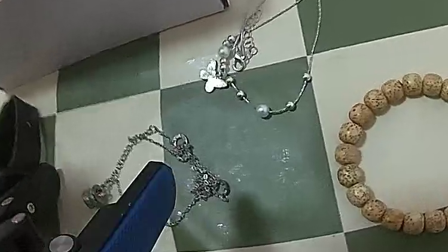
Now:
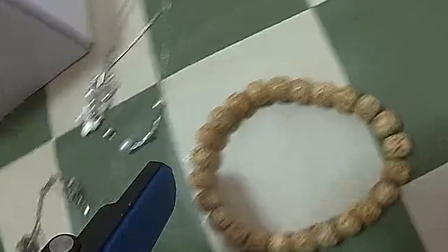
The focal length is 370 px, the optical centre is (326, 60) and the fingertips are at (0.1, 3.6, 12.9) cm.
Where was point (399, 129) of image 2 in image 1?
out of view
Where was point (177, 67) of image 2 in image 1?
[329, 47]
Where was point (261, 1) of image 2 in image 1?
[412, 7]
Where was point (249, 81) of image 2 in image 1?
[404, 73]
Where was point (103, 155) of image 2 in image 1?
[224, 115]
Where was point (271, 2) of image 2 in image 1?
[422, 10]
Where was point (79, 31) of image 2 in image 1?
out of view
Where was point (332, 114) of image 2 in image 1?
out of view
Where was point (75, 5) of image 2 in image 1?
out of view
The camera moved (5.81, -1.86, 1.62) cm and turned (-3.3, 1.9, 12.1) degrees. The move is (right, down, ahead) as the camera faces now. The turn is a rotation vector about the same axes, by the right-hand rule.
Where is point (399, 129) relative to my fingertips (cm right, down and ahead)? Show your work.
Same point in image 1: out of view, so can't triangulate
Estimated depth ≈ 13.2 cm
Right of the camera = (x − centre x) × depth / focal length = (399 − 326) × 13.2 / 370 = 2.6 cm
Down from the camera = (y − centre y) × depth / focal length = (129 − 60) × 13.2 / 370 = 2.5 cm
Offset = (right, down, depth) − fingertips = (2.6, 2.5, 13.2) − (0.1, 3.6, 12.9) = (2.5, -1.1, 0.3) cm
If I closed now, would that point be between the fingertips? maybe
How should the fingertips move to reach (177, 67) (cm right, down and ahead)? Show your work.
Same point in image 1: (329, 47)
Lens distortion: small
With the camera's turn undone = (329, 47) rotated by (3.3, -1.9, -12.1) degrees = (312, 27)
Disparity in x = 312 − 177 = 135 px
Pixels from centre = 312 − 326 = -14 px
Depth = (focal length × move right − pixels from centre × move ahead) / disparity = (370 × 5.81 − (-14) × 1.62) / 135 = (2149.7 − (-22.68)) / 135 = 2172.38 / 135 = 16.1 cm
Right of the camera ≈ -6.9 cm
Down from the camera ≈ 0.3 cm
Offset = (right, down, depth) − fingertips = (-6.9, 0.3, 16.1) − (0.1, 3.6, 12.9) = (-7.0, -3.3, 3.2) cm
If I closed now, would that point be between the fingertips? no
